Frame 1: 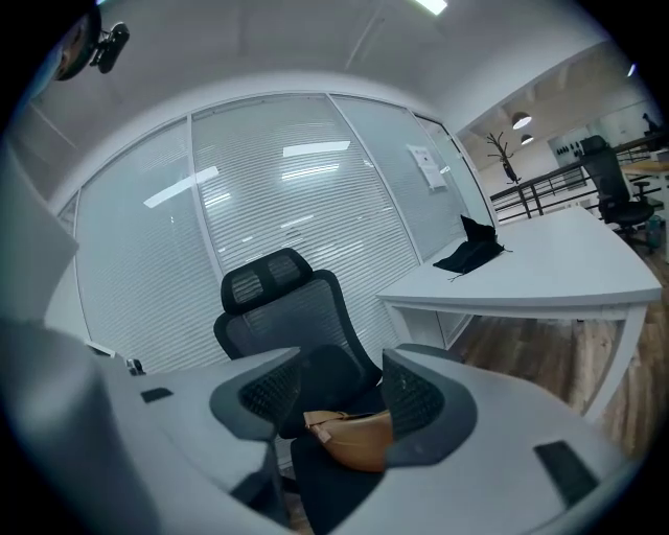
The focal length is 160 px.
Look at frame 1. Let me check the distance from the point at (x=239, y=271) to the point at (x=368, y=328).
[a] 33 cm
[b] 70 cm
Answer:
[b] 70 cm
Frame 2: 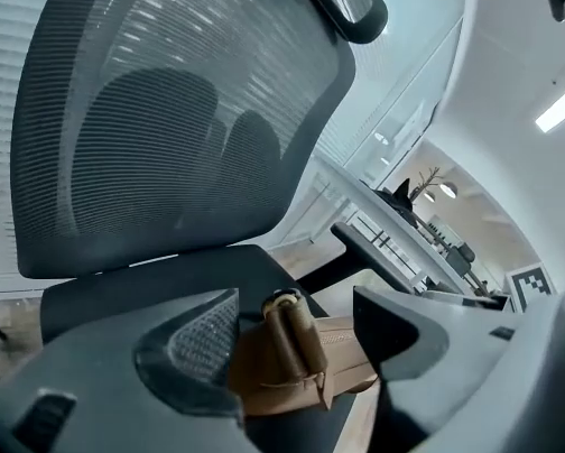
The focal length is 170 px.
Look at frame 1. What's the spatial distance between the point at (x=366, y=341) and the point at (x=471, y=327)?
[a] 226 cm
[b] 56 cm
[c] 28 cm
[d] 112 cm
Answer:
[d] 112 cm
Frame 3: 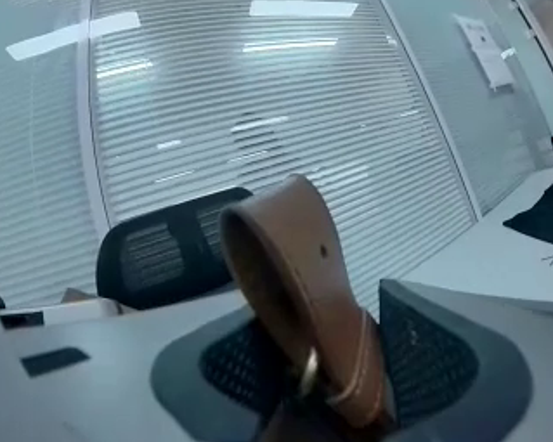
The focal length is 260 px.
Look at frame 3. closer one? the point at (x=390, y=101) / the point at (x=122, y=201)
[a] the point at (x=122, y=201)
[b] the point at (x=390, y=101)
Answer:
[a] the point at (x=122, y=201)
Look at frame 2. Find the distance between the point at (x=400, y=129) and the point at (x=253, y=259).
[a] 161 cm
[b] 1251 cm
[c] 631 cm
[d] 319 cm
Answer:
[a] 161 cm
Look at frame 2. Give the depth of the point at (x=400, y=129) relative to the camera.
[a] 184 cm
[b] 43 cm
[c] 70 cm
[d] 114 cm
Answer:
[d] 114 cm
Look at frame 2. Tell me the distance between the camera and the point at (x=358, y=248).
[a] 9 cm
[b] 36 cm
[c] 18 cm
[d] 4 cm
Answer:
[b] 36 cm
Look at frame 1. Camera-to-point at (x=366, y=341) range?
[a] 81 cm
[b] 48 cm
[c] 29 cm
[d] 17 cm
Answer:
[a] 81 cm
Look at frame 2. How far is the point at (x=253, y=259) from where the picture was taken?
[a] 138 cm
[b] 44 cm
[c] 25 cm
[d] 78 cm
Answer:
[b] 44 cm
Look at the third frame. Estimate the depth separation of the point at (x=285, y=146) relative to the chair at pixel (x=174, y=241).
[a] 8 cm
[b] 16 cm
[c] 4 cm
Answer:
[b] 16 cm
